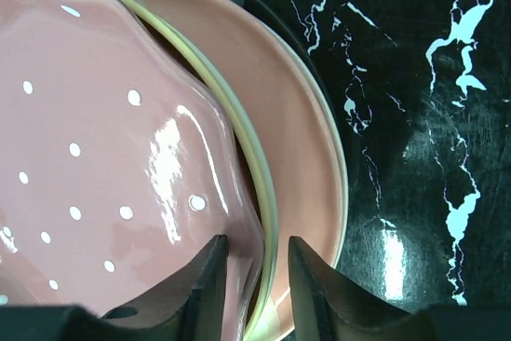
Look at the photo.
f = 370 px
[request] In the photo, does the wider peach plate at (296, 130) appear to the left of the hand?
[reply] no
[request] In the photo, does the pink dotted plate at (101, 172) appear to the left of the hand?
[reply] yes
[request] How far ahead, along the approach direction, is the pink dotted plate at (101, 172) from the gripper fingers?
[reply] 3.3 centimeters
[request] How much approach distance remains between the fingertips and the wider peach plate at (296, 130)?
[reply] 4.3 centimeters
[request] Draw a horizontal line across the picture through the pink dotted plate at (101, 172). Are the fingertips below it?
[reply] yes
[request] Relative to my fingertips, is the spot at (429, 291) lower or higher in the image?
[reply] lower
